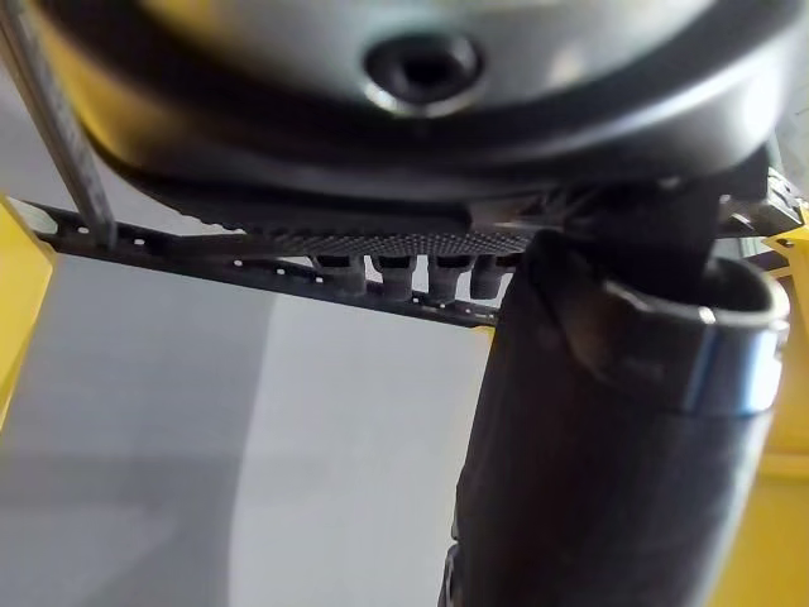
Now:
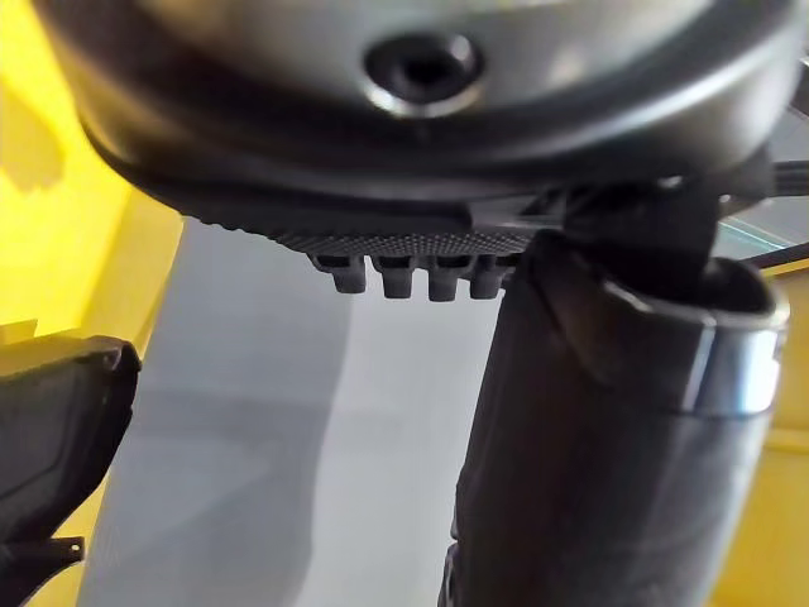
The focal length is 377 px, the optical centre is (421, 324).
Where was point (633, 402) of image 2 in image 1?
on the gripper
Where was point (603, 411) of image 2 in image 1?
on the gripper
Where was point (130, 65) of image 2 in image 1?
on the gripper
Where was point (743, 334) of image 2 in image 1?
moved
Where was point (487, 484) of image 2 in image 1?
on the gripper
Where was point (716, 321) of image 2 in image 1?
on the gripper
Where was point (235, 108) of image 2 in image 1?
on the gripper
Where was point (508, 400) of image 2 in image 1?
on the gripper
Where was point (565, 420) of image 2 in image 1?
on the gripper
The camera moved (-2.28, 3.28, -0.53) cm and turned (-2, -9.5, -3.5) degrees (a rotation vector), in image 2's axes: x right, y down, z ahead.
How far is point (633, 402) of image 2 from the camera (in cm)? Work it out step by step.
In image 1: it moves with the camera, so can't triangulate
Estimated depth ≈ 4.7 cm
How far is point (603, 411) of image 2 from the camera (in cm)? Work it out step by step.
In image 1: it moves with the camera, so can't triangulate
Estimated depth ≈ 4.9 cm
